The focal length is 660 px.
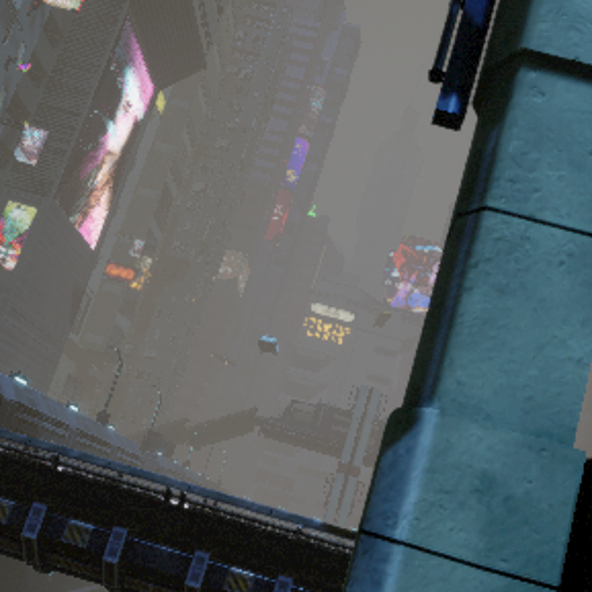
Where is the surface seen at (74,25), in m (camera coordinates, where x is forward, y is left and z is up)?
(47.36, 14.63, 17.34)

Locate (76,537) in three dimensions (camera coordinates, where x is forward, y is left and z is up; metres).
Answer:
(9.84, 3.43, -3.83)

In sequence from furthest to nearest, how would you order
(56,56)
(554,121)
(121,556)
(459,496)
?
(56,56)
(121,556)
(554,121)
(459,496)

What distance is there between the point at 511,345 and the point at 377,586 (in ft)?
4.41

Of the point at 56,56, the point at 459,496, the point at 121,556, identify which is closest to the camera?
the point at 459,496

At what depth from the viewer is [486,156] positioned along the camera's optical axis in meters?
3.69

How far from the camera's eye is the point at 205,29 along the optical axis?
184 ft

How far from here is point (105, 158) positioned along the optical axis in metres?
54.3

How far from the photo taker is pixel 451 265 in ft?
11.5

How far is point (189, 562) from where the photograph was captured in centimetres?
967

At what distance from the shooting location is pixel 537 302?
3.31 meters

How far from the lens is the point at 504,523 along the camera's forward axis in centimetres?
288

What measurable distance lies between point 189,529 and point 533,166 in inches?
315

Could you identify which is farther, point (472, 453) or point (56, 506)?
point (56, 506)

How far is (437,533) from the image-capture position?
9.42 feet

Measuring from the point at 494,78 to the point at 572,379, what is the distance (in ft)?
5.95

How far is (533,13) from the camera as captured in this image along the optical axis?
151 inches

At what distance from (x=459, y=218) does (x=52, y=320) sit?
46623 millimetres

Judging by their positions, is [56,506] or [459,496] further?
[56,506]

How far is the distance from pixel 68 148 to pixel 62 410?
22.7 meters

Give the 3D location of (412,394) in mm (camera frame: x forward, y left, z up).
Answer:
(3310, -602, -526)

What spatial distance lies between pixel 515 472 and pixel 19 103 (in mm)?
46370
